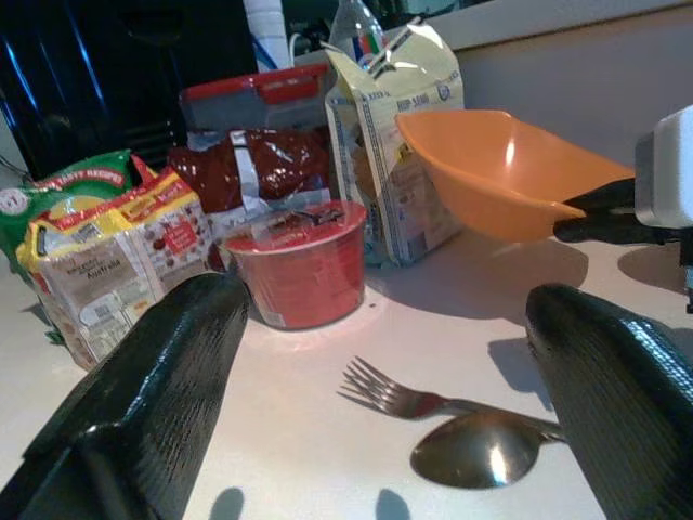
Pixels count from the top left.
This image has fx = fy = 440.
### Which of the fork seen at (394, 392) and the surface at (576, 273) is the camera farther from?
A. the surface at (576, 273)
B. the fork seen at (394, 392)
A

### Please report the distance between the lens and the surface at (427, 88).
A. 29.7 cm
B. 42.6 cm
B

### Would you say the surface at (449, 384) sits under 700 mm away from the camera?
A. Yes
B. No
A

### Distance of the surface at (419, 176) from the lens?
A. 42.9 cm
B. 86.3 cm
A

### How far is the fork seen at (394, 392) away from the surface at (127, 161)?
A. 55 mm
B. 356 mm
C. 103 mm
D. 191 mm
B

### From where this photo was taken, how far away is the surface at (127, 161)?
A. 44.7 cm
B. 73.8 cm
A

